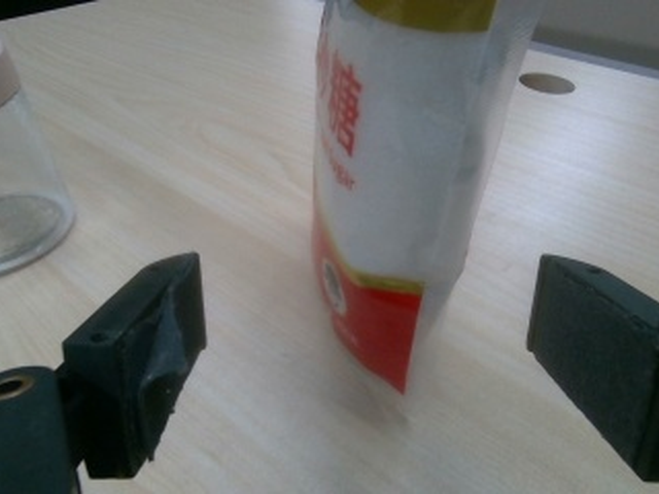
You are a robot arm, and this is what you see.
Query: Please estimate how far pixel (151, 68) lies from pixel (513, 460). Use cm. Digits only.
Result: 40.8
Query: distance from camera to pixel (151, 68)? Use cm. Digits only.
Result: 40.1
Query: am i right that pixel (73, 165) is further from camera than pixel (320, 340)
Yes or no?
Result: yes
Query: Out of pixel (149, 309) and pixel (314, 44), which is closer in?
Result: pixel (149, 309)
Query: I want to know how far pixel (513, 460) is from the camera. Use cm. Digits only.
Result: 14.9
